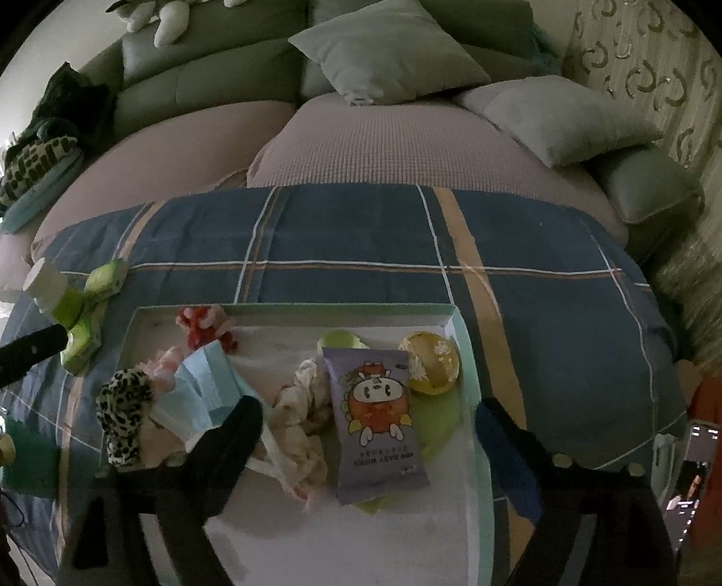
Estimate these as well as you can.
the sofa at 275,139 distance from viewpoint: 0.54 meters
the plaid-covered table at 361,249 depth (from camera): 0.30 meters
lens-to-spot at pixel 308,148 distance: 0.46 meters
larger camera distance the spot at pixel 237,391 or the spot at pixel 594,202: The spot at pixel 594,202
